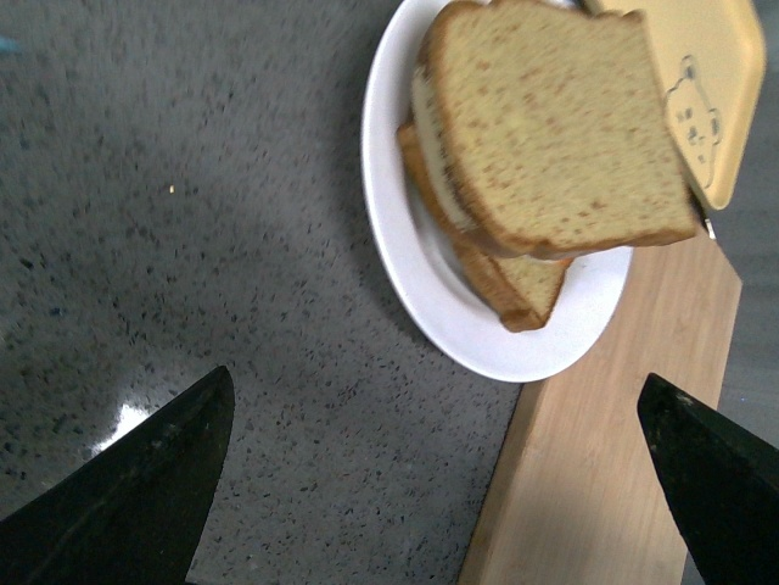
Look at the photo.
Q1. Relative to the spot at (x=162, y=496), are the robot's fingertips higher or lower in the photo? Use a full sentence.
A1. In the photo, the robot's fingertips appear higher than the spot at (x=162, y=496).

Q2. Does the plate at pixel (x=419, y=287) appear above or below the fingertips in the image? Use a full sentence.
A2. The plate at pixel (x=419, y=287) appears above the fingertips in the image.

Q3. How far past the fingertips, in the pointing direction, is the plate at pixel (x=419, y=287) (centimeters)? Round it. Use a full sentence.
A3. The along-axis distance from the fingertips to the plate at pixel (x=419, y=287) works out to 9cm.

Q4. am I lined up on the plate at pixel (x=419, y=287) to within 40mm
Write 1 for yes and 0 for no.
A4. 1

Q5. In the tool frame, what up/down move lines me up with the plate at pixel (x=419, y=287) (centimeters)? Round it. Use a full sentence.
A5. The up/down offset of the plate at pixel (x=419, y=287) from the tool axis, in the gripper's own frame, is 3cm down.

